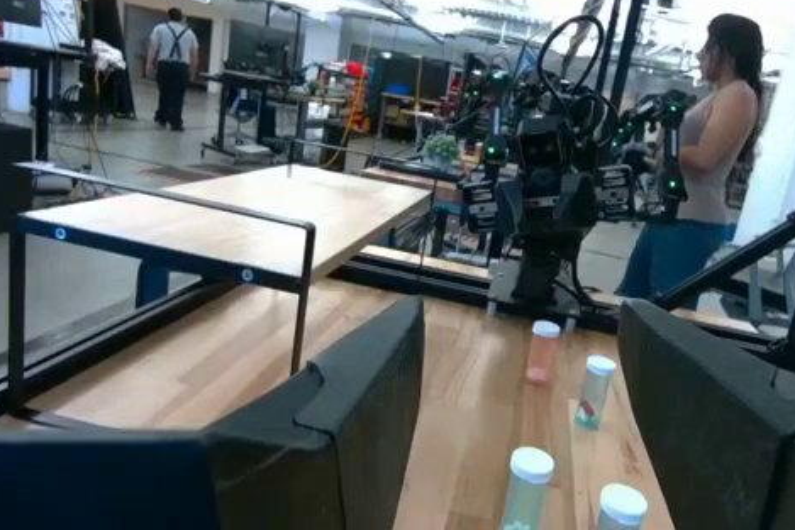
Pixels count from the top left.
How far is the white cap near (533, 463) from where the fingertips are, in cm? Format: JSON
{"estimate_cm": 25.7}
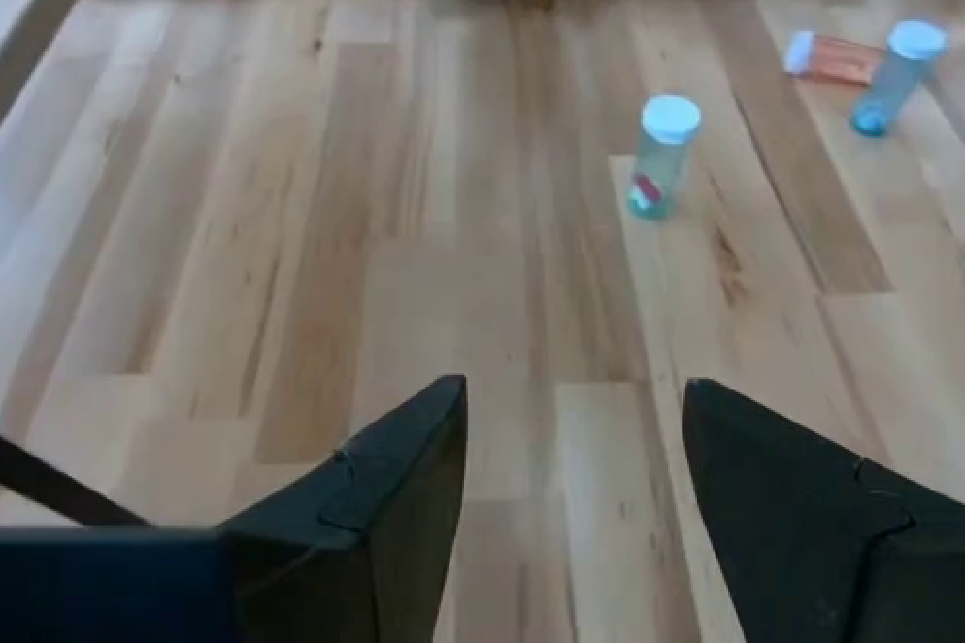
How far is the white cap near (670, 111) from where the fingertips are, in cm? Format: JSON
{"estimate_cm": 21.9}
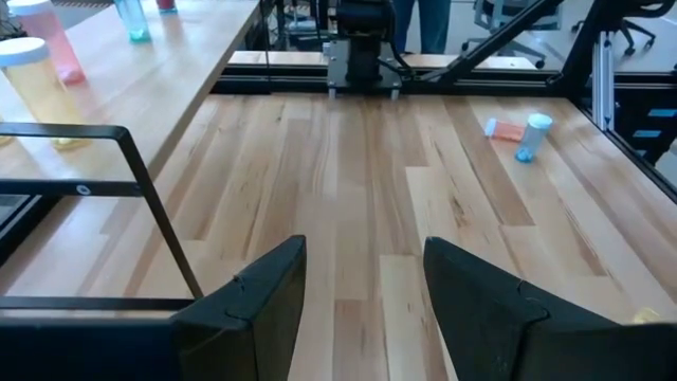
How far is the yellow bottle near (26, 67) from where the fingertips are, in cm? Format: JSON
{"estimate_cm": 22.0}
